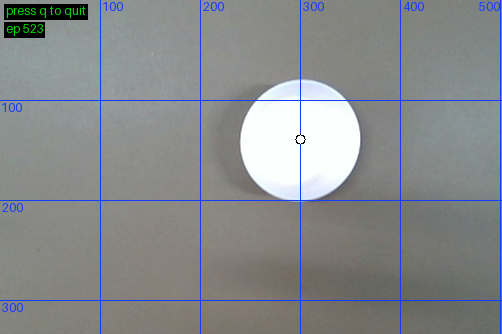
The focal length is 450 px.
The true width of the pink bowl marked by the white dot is 12.3 cm.
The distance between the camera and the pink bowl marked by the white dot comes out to 47.5 cm.
